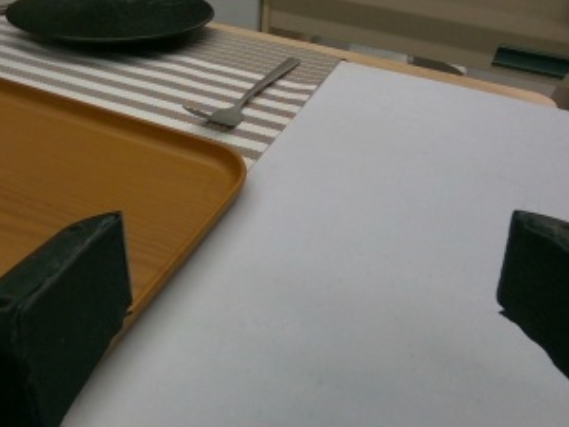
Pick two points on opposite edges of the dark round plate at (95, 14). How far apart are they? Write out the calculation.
Physical span ≈ 20.3 cm
Opposite edges: (6, 15), (213, 15)
Span in pixels = 213 − 6 = 207 px
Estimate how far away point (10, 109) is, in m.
0.293
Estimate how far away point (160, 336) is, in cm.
16.7
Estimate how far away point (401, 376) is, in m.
0.162
